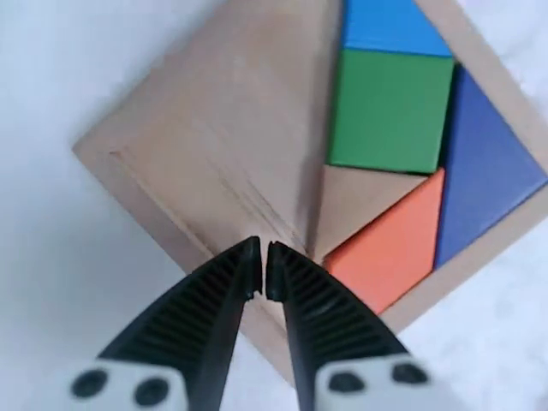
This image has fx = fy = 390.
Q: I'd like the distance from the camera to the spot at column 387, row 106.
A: 123 mm
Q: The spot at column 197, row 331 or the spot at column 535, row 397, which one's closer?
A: the spot at column 197, row 331
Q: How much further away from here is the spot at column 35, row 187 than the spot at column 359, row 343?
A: 47 mm
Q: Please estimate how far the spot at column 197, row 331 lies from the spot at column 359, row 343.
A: 37 mm
